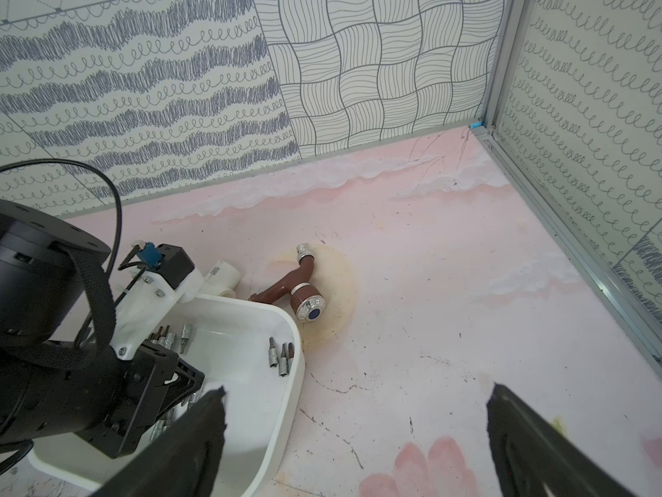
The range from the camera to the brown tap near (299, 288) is 34.8 centimeters.
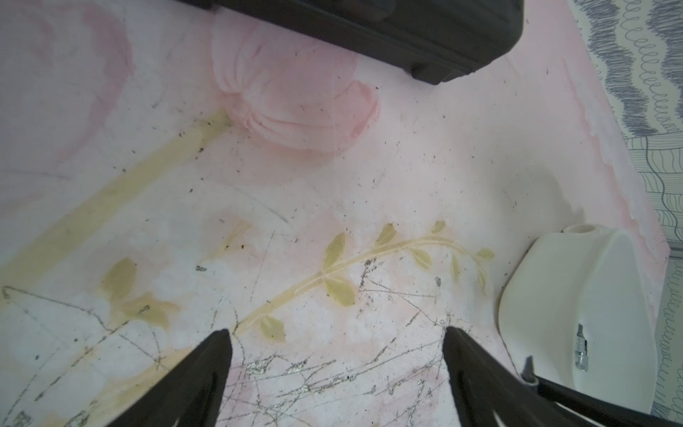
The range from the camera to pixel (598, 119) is 36.1 centimeters.
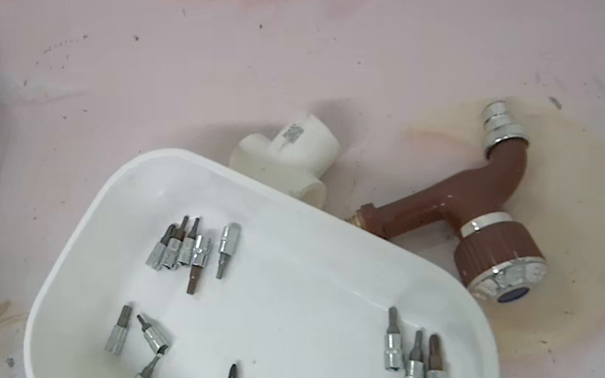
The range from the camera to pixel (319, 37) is 39.3 centimeters.
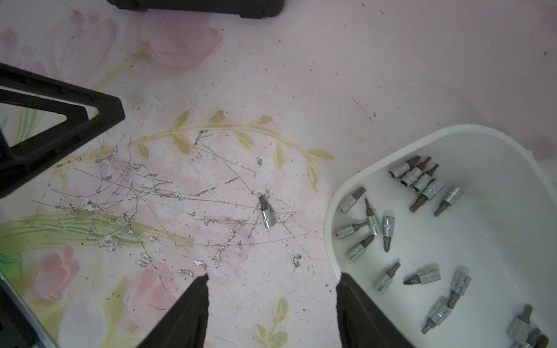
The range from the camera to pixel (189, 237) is 24.0 centimeters.
